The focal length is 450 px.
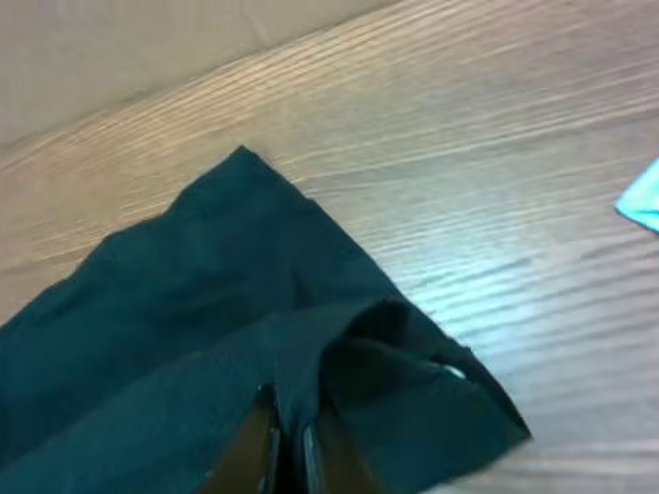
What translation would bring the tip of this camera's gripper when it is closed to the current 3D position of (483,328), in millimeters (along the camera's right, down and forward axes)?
(111, 20, 215)

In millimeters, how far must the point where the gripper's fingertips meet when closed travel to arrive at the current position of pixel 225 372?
251

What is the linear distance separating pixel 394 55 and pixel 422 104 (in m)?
0.058

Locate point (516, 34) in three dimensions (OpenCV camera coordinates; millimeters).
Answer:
(149, -170, 369)

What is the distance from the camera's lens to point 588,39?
35.1 centimetres

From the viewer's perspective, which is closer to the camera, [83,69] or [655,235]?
[655,235]

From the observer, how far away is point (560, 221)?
1.040 feet

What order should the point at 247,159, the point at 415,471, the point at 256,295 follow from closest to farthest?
the point at 415,471 → the point at 256,295 → the point at 247,159

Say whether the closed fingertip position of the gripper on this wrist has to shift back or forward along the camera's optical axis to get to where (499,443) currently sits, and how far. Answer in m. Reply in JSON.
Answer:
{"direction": "forward", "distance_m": 0.193}

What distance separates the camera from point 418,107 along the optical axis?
0.372 metres

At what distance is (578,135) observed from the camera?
1.089 ft

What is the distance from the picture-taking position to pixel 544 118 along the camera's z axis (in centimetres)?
34.2

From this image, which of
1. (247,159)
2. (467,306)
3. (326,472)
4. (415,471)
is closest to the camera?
(326,472)

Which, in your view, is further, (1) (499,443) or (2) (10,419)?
(2) (10,419)

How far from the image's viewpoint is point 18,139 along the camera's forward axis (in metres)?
0.497

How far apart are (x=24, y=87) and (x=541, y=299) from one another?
0.508 m

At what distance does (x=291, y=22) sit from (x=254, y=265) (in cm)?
23.3

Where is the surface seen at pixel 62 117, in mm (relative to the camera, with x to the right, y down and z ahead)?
(-303, -148, 478)

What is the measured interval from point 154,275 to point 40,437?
0.176 metres

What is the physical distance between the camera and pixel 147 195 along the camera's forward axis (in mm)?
421

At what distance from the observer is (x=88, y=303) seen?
398 millimetres

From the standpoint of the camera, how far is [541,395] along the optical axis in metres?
0.289

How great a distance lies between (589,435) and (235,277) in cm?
26.4

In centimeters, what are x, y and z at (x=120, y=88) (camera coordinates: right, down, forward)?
(-22.3, -16.9, 45.4)

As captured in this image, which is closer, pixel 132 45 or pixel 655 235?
pixel 655 235

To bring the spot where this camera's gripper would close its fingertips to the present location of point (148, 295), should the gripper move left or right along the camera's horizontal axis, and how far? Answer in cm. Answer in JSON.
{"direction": "left", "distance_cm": 15.1}

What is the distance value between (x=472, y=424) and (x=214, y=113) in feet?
1.136
